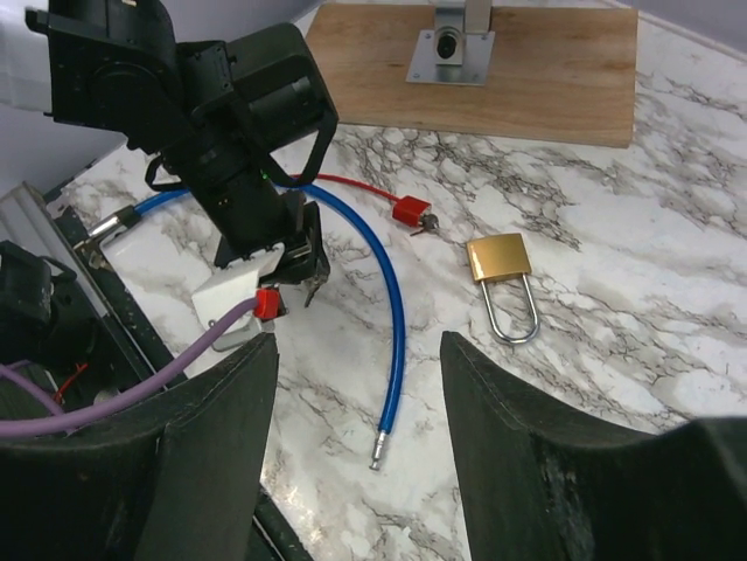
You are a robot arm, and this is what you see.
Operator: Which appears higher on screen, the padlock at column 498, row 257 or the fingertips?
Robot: the padlock at column 498, row 257
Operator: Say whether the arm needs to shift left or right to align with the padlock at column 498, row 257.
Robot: right
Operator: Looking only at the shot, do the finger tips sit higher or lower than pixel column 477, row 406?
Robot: higher
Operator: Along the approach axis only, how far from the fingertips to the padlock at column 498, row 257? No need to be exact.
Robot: roughly 23 cm
